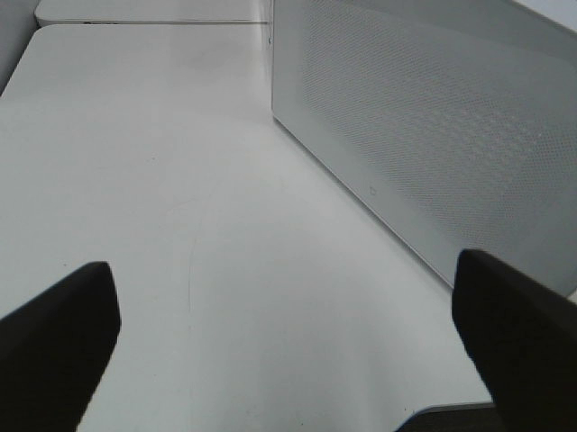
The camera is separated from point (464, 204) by 34 cm.
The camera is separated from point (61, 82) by 59 cm.
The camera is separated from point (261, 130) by 54 cm.
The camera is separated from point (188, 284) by 40 cm.
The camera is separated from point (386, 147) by 39 cm.
